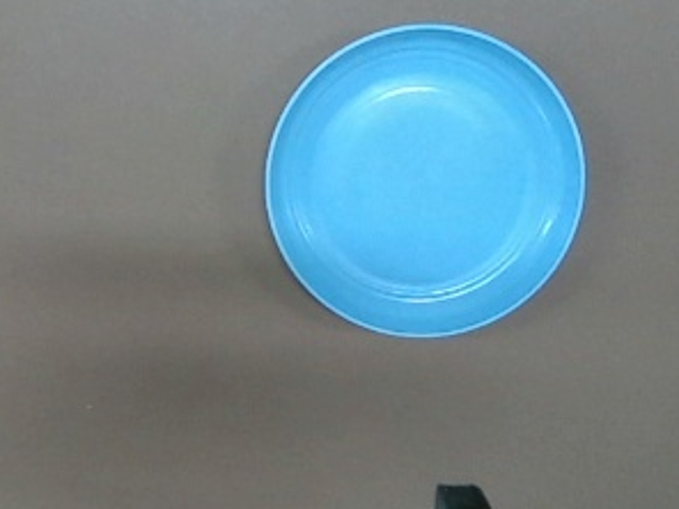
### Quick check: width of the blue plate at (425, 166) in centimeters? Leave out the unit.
20

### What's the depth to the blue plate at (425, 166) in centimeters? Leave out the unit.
56

